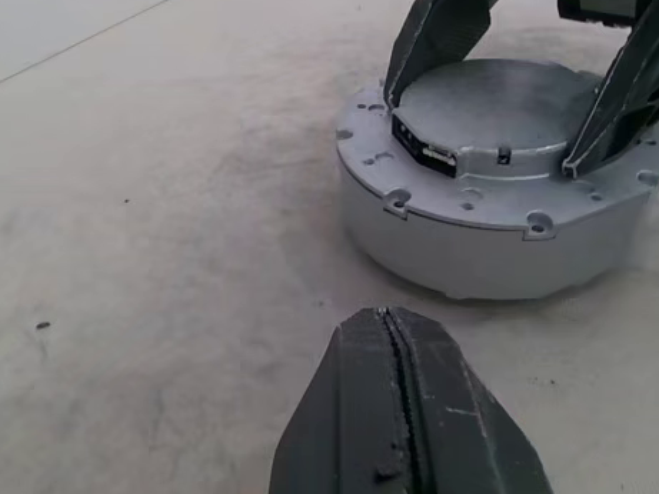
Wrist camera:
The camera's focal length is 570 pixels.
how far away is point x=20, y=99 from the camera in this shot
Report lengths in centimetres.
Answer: 25.4
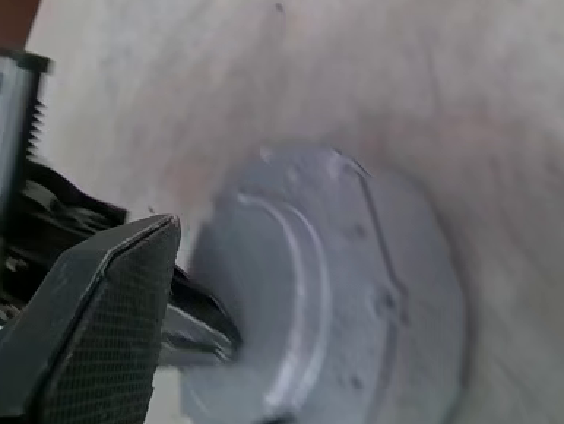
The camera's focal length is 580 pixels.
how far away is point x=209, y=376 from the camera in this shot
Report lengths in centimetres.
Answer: 16.1
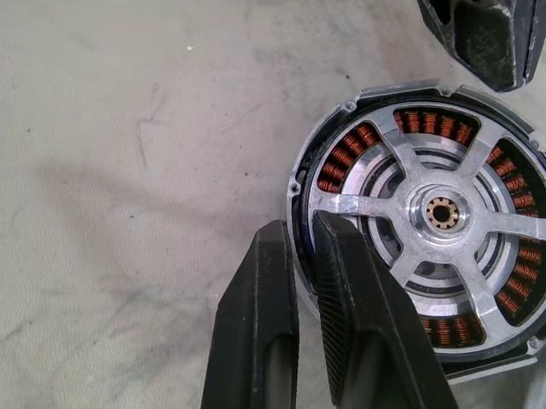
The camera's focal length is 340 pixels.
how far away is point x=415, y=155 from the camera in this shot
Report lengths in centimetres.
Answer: 10.7
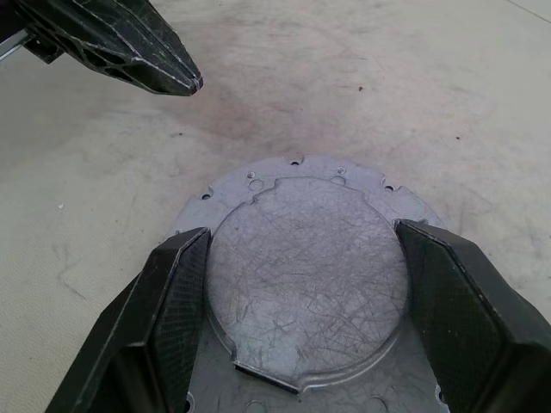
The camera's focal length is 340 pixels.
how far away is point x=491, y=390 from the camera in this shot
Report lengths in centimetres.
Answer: 5.9
